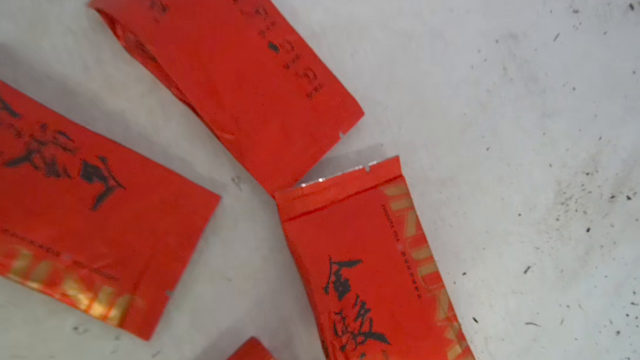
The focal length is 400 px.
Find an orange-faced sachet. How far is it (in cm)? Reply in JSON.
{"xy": [392, 339], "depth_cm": 14.3}
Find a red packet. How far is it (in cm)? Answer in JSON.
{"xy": [189, 13], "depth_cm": 14.8}
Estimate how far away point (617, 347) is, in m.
0.190
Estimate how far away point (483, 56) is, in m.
0.198
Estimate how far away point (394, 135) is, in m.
0.179
